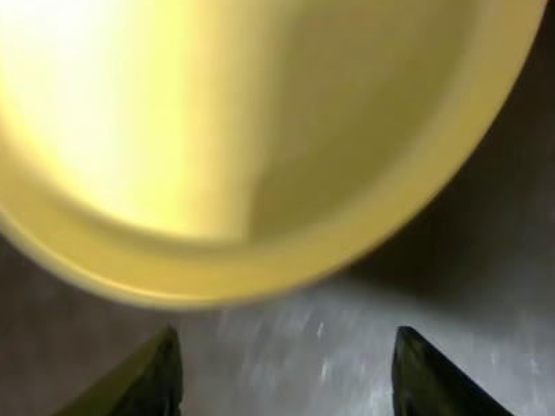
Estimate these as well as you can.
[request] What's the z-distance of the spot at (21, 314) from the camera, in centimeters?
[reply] approx. 16.8 centimeters
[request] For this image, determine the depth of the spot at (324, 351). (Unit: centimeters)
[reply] approx. 13.2 centimeters
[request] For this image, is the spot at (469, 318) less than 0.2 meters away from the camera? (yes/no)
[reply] yes
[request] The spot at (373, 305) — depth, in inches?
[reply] approx. 5.0 inches
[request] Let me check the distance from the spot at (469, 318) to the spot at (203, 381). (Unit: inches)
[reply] approx. 3.4 inches
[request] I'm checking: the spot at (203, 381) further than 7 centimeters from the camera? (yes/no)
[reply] yes
